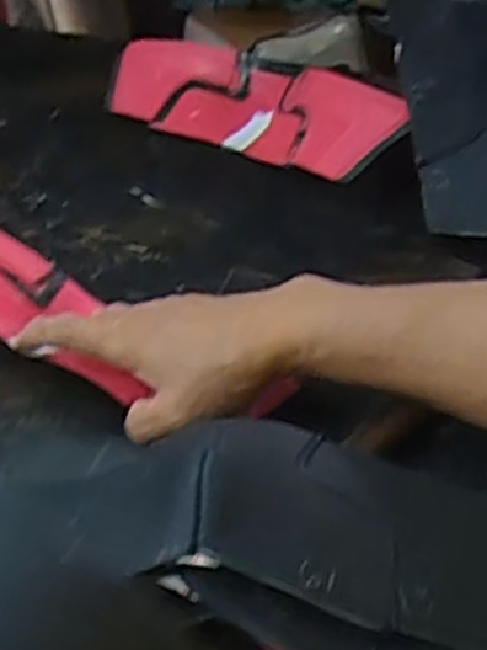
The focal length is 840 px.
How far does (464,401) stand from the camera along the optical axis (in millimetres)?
391

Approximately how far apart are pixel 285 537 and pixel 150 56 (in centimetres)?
54.8

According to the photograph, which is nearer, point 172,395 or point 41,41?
point 172,395

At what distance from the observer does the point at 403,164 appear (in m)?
0.588

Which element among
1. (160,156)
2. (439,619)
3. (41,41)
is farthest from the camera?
(41,41)

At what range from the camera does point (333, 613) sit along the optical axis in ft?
1.044

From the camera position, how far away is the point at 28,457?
470 millimetres

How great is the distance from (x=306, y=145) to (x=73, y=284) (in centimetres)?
20.7

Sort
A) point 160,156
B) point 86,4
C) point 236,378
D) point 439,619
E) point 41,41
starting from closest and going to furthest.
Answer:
point 439,619 → point 236,378 → point 160,156 → point 41,41 → point 86,4

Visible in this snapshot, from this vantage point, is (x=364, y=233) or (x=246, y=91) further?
(x=246, y=91)

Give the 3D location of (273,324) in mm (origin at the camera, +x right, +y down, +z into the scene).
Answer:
(15, 0, 421)

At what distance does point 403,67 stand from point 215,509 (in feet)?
1.232

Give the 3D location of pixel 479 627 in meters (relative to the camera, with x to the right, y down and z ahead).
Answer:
(0.093, 0.119, 0.324)

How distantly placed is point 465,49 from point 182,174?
243mm

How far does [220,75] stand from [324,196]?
0.186 metres

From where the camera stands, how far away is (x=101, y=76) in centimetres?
82.8

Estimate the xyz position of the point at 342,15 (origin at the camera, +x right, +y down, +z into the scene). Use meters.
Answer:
(0.162, -0.502, 1.381)

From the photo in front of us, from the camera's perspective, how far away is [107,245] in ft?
2.066

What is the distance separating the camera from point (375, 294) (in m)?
0.422

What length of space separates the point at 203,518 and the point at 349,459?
0.080 m

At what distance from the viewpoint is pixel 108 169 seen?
70.8cm

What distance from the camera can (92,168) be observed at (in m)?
0.714

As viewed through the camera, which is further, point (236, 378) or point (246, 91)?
point (246, 91)
